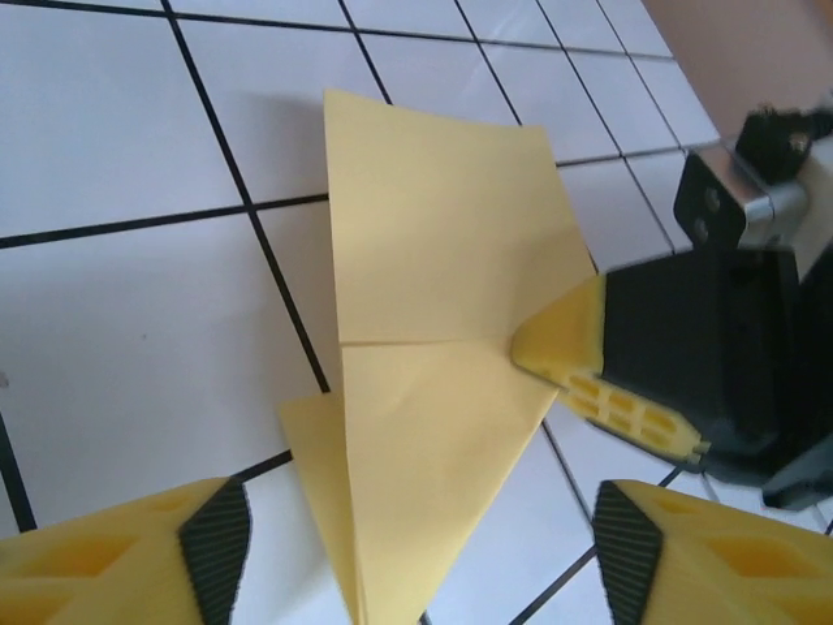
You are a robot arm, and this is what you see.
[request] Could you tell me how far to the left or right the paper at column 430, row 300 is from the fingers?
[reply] 4 mm to the right or so.
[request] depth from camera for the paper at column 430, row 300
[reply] Maybe 184 mm.
